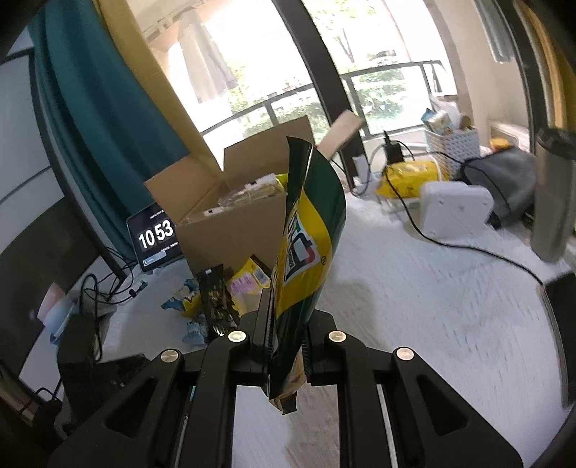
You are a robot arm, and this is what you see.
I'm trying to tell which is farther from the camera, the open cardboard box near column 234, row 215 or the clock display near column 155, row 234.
the clock display
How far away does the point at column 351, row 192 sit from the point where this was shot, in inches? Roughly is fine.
about 20in
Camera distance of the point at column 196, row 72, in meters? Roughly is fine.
about 1.06m
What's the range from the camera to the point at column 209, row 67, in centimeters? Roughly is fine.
about 98cm
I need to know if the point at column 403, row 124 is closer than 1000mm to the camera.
nope
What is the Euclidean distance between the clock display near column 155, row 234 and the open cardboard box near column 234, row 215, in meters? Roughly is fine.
about 0.37m
